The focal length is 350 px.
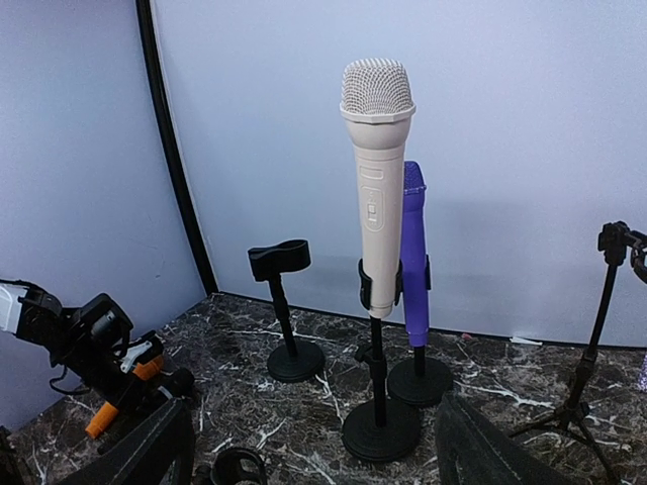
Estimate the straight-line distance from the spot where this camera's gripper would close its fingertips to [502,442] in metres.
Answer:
0.053

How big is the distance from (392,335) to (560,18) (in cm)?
63.5

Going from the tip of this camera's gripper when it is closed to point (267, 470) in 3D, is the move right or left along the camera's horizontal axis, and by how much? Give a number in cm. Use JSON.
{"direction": "left", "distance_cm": 6.6}

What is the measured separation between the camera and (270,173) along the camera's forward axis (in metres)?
0.745

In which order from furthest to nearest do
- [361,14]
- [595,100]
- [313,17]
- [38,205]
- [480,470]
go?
[38,205]
[313,17]
[361,14]
[595,100]
[480,470]

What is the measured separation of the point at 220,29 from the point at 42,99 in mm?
441

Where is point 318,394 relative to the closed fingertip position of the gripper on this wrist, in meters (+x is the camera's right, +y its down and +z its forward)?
(0.008, 0.203, 0.451)

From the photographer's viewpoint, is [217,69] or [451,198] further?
[217,69]

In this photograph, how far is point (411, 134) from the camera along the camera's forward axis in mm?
550

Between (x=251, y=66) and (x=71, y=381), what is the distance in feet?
2.734

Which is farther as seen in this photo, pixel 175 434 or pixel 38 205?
pixel 38 205

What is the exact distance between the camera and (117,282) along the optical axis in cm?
77.8

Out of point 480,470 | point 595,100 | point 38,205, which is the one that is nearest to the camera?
point 480,470

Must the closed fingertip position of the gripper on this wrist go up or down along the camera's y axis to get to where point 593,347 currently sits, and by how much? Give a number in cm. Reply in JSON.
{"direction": "down", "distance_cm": 6.2}

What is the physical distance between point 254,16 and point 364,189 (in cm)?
58.5

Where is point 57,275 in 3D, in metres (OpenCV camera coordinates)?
(-0.588, 0.074, 0.640)

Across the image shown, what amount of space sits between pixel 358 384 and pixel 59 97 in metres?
0.883

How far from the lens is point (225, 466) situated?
20.7 centimetres

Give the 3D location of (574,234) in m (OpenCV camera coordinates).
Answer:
(0.424, -0.013, 0.454)

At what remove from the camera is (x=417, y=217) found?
14.92 inches

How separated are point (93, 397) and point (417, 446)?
641 millimetres

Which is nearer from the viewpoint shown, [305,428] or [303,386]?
[305,428]

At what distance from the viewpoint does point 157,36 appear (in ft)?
2.526

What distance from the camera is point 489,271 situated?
56.3 cm

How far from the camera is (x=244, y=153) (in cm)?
76.3

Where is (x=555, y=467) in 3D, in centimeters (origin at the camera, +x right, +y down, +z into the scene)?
(30.9, 28.7, 30.2)

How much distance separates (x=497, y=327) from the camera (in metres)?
0.590
